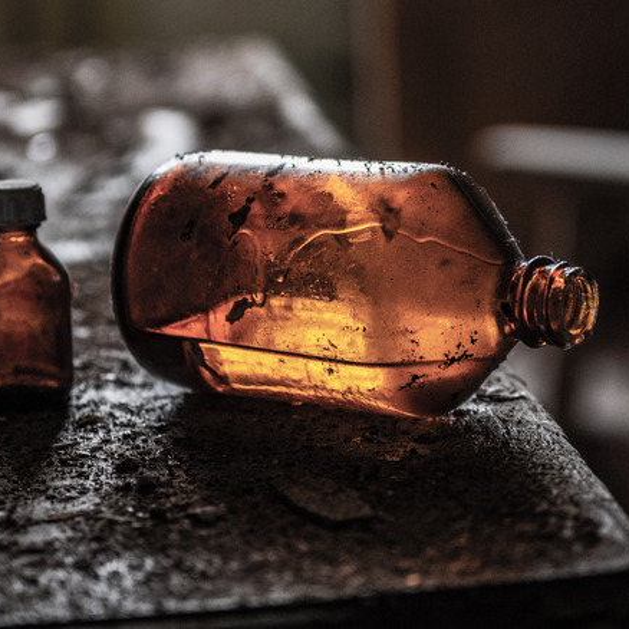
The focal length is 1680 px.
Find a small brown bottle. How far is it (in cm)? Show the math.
Location: (333, 282)
Edge pixels: (114, 260), (596, 308)
Span in pixels = √((596 − 114)² + (308 − 260)²) = 484 px
True span ≈ 15.5 cm
Depth = focal length × true span / span in pixels = 1680 × 15.5 / 484 = 53.8 cm
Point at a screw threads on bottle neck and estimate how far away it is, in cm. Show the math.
Location: (552, 303)
Edge pixels: (510, 287), (595, 319)
Span in pixels = √((595 − 510)² + (319 − 287)²) = 91 px
True span ≈ 2.8 cm
Depth = focal length × true span / span in pixels = 1680 × 2.8 / 91 = 51.7 cm
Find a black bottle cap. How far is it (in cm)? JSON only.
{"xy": [12, 203], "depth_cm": 56.2}
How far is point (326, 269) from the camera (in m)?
0.529
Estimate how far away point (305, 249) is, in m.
0.535
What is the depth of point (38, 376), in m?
0.596
